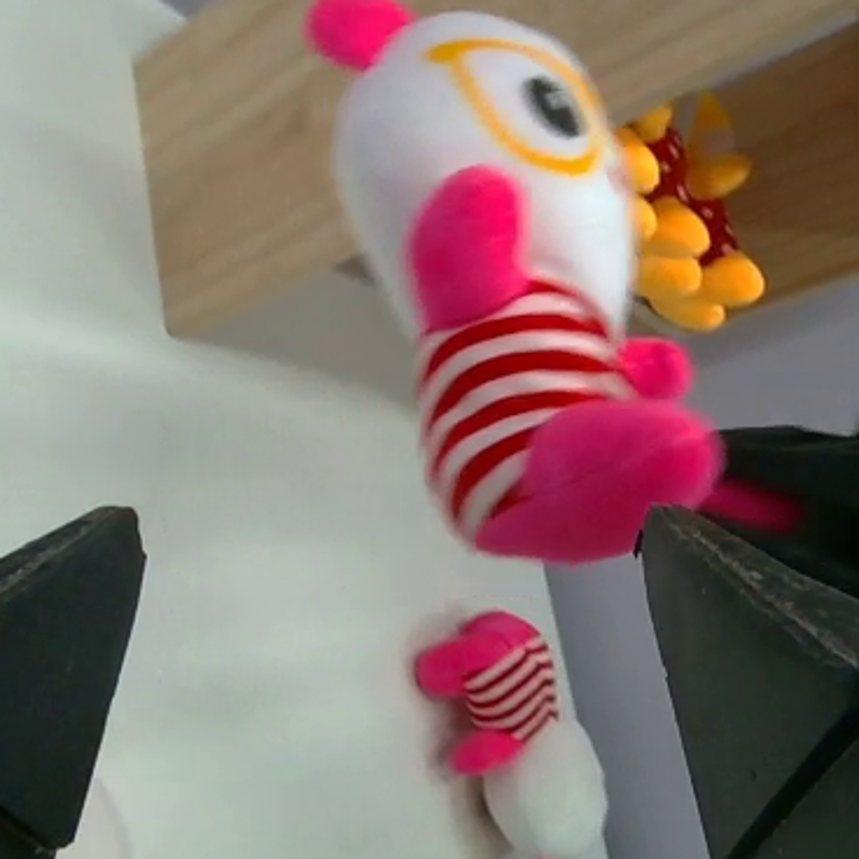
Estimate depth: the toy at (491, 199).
Its depth is about 8.9 in.
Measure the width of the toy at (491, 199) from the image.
Probably around 3.1 in.
